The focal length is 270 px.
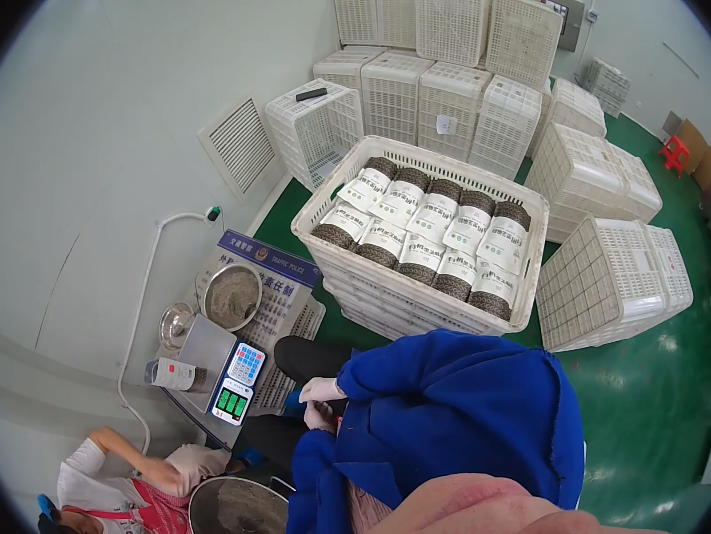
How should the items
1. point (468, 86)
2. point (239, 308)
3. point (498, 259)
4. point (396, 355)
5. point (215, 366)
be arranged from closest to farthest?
point (396, 355)
point (498, 259)
point (215, 366)
point (239, 308)
point (468, 86)

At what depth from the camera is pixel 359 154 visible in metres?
0.801

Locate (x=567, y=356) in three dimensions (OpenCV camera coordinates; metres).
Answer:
(1.044, 0.438, 0.989)

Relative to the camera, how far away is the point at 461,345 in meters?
0.327

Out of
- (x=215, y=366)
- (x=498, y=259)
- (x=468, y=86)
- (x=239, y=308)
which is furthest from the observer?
(x=468, y=86)

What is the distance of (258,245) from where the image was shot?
1.115m

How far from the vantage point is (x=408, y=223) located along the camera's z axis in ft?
2.512

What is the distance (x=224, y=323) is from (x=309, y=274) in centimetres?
36.8

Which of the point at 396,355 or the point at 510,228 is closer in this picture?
the point at 396,355

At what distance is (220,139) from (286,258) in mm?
738

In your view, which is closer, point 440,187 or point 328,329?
point 440,187

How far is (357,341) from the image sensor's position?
1.261 m

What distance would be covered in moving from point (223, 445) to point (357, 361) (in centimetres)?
67.6

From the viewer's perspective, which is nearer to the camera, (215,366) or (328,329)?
(215,366)

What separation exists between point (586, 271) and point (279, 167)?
5.815 ft

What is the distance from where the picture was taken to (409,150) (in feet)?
2.566

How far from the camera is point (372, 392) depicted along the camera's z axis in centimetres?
49.7

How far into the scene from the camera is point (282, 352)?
0.745 meters

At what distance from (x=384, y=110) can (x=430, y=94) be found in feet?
1.139

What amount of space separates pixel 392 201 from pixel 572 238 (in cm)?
78.3

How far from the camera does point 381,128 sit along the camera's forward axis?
5.763 ft

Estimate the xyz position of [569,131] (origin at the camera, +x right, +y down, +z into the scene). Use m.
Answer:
(1.098, -0.712, 0.947)

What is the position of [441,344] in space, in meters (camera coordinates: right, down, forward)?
(0.123, 0.110, 0.367)
